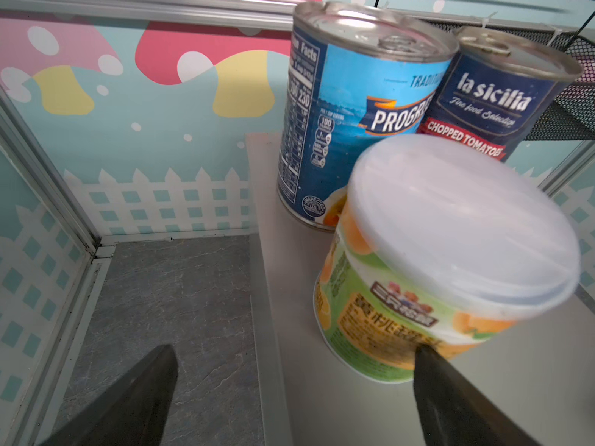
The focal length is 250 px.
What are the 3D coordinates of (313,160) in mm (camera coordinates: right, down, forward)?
(9, -35, 150)

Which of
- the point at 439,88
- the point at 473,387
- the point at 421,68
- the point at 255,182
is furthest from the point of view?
the point at 255,182

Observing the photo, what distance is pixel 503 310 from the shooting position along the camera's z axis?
7.0 centimetres

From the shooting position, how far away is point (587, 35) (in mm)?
437

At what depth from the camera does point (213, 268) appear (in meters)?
0.551

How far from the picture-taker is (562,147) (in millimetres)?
654

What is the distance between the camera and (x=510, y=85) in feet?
0.459

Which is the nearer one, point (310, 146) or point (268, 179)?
point (310, 146)

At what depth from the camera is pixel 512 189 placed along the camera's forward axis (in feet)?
0.316

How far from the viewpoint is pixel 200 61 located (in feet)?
1.251

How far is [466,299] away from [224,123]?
1.525 ft

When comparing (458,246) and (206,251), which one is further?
(206,251)

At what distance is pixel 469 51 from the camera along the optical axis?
0.146m

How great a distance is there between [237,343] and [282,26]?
48.1 centimetres

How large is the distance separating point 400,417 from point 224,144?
0.468m

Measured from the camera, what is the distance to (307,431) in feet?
0.375

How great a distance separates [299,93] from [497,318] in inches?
4.80

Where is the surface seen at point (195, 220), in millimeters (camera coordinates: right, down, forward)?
(-246, -6, 611)

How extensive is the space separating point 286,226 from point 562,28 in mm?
573

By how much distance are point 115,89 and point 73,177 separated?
0.207 metres

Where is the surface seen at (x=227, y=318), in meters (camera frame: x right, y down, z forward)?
(-0.135, 0.170, 0.489)

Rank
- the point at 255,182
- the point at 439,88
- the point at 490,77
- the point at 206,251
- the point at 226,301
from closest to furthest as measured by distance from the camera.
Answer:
the point at 490,77 < the point at 439,88 < the point at 255,182 < the point at 226,301 < the point at 206,251
